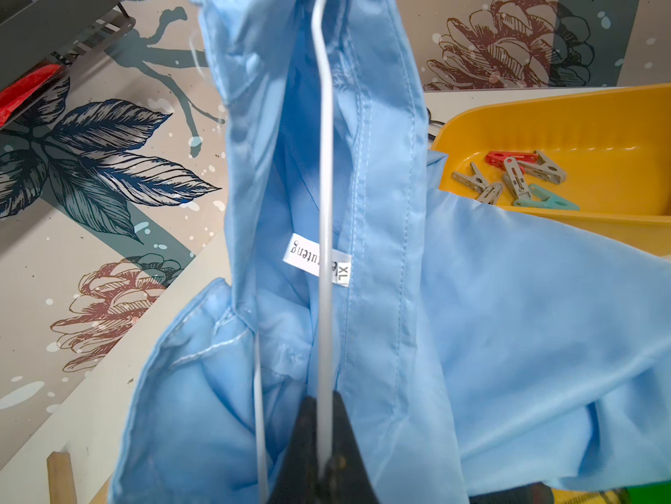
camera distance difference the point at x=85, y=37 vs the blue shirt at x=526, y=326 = 12.4cm
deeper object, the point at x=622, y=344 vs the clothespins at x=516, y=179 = The clothespins at x=516, y=179
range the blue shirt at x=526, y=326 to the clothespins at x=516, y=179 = 24.1cm
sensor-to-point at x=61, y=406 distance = 48.4cm
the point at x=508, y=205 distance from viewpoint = 34.5cm
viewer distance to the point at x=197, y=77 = 53.4cm
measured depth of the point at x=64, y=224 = 45.6cm
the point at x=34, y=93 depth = 28.5cm
